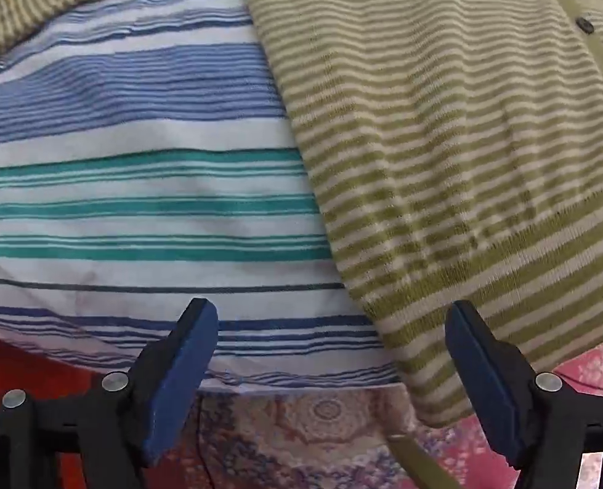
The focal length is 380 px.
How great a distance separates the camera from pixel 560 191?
145 millimetres

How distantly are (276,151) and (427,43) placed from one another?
0.316 feet

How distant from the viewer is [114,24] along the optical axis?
184 millimetres

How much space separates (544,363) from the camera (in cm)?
15.2

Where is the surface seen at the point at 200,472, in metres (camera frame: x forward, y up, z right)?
(0.536, -0.383, -0.172)

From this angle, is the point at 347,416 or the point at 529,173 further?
the point at 347,416

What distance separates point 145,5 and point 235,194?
14.9 cm

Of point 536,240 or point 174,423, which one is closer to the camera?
point 174,423

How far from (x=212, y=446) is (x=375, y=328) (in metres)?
0.53

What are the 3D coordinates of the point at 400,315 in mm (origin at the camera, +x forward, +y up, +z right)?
(144, -28, 38)

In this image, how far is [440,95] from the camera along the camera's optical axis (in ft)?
0.51

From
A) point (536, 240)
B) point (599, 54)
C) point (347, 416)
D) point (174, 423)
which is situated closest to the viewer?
point (174, 423)

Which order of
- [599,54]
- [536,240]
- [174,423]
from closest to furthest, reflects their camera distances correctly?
[174,423]
[536,240]
[599,54]

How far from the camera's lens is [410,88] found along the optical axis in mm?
159

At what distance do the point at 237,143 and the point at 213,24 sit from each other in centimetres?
8.2

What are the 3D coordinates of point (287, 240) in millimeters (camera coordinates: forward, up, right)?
(155, 1, -6)

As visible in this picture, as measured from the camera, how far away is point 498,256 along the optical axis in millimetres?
144

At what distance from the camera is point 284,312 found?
15.5 cm

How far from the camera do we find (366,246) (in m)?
0.14

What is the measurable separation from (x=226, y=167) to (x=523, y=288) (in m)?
0.14

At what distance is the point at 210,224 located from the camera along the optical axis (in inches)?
6.11

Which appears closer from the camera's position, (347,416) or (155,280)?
(155,280)

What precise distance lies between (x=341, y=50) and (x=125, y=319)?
6.19 inches
